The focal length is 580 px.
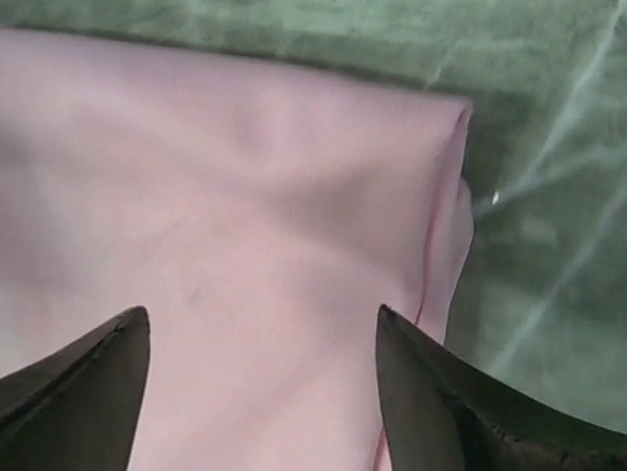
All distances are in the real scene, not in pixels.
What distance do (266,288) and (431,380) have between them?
9.2cm

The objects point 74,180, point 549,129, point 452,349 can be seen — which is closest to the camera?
point 549,129

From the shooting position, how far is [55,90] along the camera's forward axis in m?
0.179

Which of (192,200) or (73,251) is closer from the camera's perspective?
(192,200)

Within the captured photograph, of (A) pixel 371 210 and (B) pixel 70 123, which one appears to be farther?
(B) pixel 70 123

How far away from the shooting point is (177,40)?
0.190 m

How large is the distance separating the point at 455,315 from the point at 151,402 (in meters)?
0.121

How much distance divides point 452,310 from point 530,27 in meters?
0.079

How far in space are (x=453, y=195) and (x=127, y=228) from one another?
0.384ft

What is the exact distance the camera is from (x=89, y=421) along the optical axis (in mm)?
100

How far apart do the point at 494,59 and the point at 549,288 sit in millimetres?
60

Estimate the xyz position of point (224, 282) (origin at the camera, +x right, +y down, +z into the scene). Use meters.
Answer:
(-0.029, 0.015, 0.189)

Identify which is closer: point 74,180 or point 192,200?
point 192,200

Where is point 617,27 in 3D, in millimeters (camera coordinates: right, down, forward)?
(65, -44, 128)

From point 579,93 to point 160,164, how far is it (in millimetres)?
117

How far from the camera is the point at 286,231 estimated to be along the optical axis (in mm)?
168

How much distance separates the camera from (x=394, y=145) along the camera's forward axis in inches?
5.28

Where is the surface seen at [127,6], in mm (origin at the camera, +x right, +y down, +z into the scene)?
(-63, -78, 195)

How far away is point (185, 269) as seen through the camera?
0.644ft

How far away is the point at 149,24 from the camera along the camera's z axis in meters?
0.192

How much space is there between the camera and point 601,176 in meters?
0.140

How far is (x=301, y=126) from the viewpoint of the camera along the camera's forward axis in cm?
14.5

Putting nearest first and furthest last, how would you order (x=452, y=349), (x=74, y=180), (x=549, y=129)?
(x=549, y=129) < (x=452, y=349) < (x=74, y=180)
